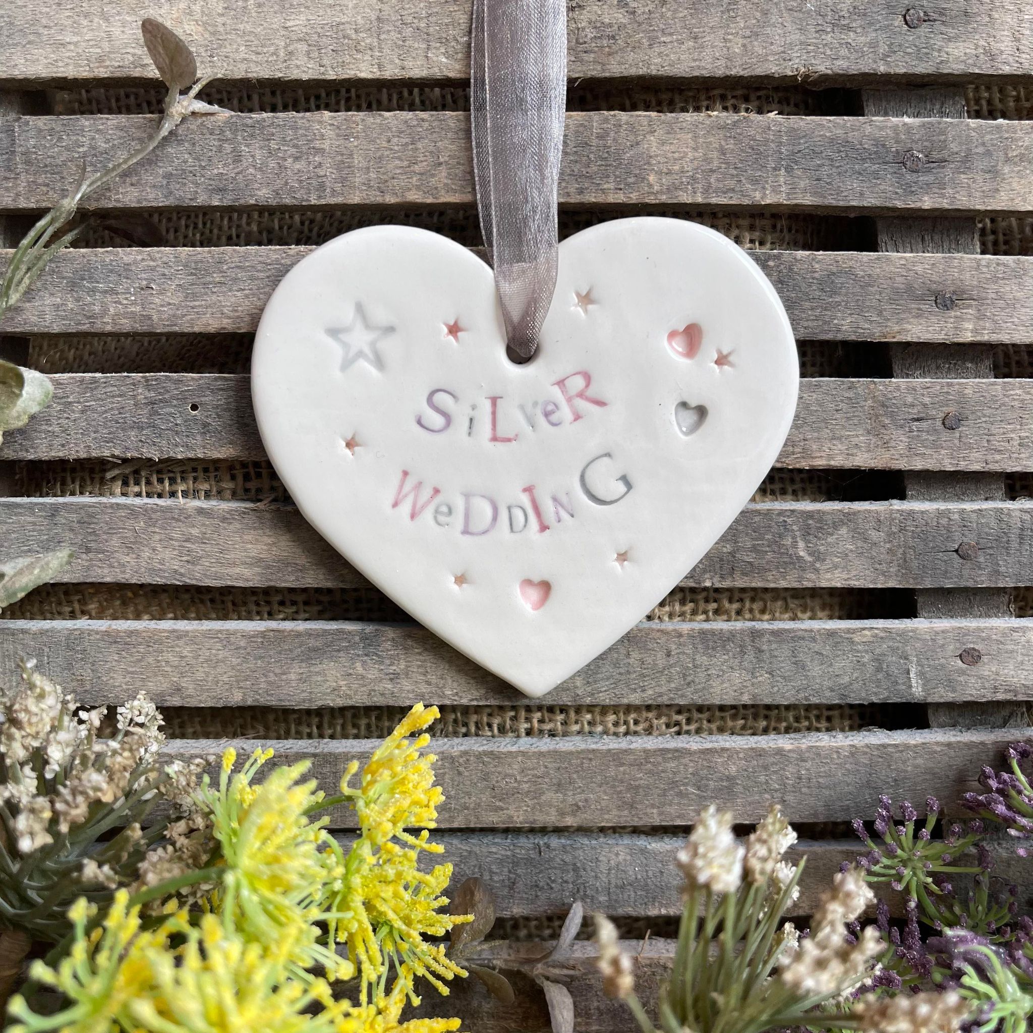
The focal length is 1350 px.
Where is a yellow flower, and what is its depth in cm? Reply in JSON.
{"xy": [393, 871], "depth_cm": 21.0}
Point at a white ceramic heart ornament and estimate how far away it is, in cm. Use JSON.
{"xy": [533, 437], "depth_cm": 24.2}
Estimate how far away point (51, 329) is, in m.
0.245
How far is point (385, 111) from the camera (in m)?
0.250
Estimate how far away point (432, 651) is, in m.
0.250
